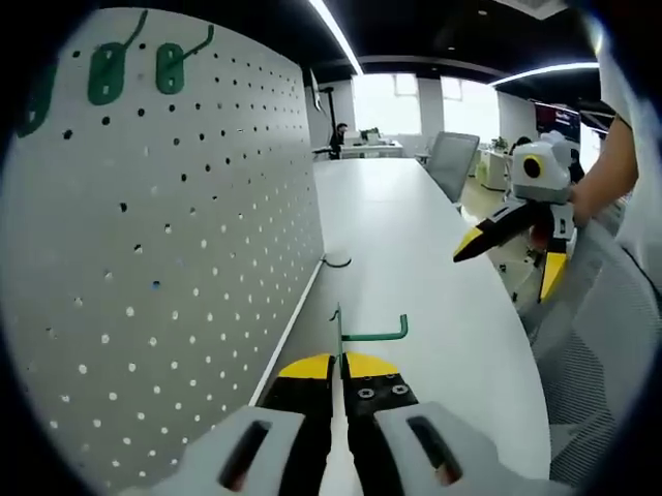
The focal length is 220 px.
From the lens, the surface at (366, 95) is about 4.359 m away.
From the lens, the pegboard located at (176, 258) is about 0.118 m away.
A string stretched from the pegboard located at (176, 258) to the surface at (258, 371) would measure 0.163 m.
